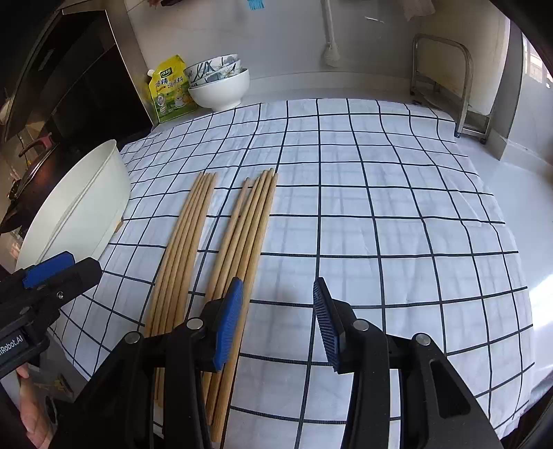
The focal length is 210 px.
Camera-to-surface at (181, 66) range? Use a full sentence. In this image, the depth of the surface at (181, 66) is roughly 36.9 cm.
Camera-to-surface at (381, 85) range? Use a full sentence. In this image, the depth of the surface at (381, 85) is roughly 36.1 cm.
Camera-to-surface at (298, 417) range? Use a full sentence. In this image, the depth of the surface at (298, 417) is roughly 9.2 cm.
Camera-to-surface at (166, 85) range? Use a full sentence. In this image, the depth of the surface at (166, 85) is roughly 40.1 cm.
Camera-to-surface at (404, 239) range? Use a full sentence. In this image, the depth of the surface at (404, 239) is roughly 15.1 cm.
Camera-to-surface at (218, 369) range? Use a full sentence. In this image, the depth of the surface at (218, 369) is roughly 6.4 cm.
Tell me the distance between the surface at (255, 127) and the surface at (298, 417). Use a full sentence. A straight line from the surface at (255, 127) to the surface at (298, 417) would be 35.1 cm long.
